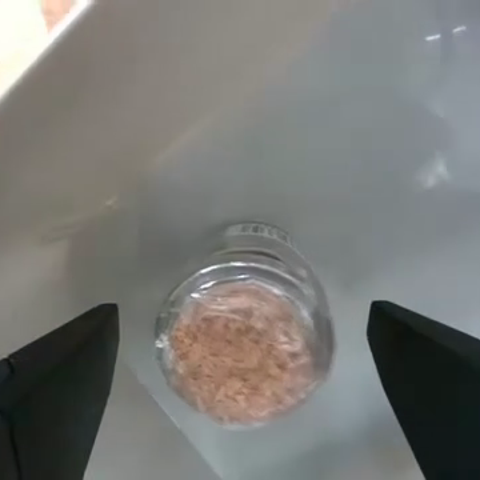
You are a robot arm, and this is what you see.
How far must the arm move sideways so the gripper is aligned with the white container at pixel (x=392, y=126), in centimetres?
right: 4.6

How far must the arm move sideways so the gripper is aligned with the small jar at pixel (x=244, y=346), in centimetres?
left: 0.2

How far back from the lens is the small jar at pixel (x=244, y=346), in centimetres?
9.0

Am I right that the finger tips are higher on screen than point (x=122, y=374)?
yes

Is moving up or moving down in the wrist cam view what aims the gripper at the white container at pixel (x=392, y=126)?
up

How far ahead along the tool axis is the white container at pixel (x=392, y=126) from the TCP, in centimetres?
3.6

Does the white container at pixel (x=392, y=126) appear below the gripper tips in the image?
no

